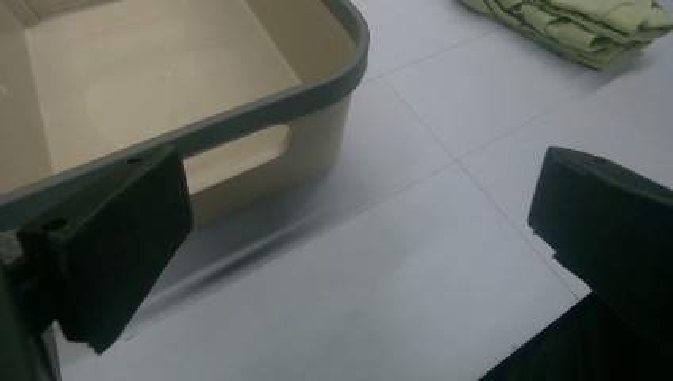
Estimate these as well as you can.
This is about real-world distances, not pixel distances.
### Report the point-to-point distance between the point at (91, 76) and the point at (126, 40).
44 millimeters

### Find the depth of the point at (188, 345).
172 millimeters

### Need to know how much deeper the point at (126, 40) is than the point at (513, 181).
46 millimeters

### What's the camera depth reading for the point at (397, 251)?
202 millimeters

### What distance separates the point at (188, 345) from the point at (134, 273)?
124 millimeters

### For this photo, is the point at (524, 126) or the point at (134, 273) closer to the camera?
the point at (134, 273)

